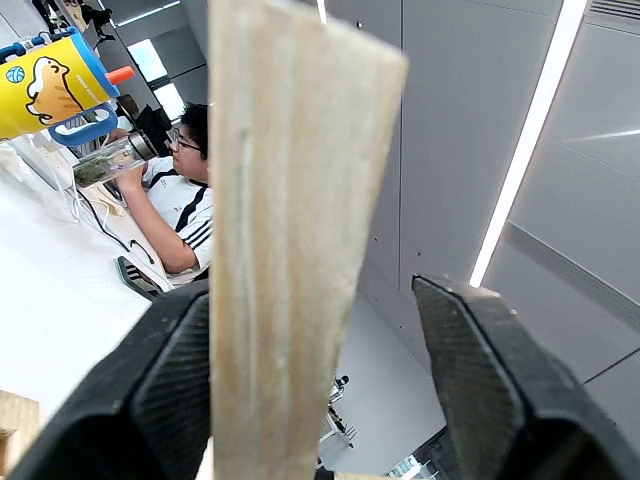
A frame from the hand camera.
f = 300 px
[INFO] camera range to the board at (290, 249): 6.1 centimetres
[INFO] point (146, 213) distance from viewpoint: 93.1 centimetres
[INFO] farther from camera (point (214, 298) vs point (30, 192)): point (30, 192)
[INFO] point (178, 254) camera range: 99.8 centimetres
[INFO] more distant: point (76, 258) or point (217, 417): point (76, 258)
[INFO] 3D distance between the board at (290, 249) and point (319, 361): 2.6 centimetres
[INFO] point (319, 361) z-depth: 6.8 centimetres
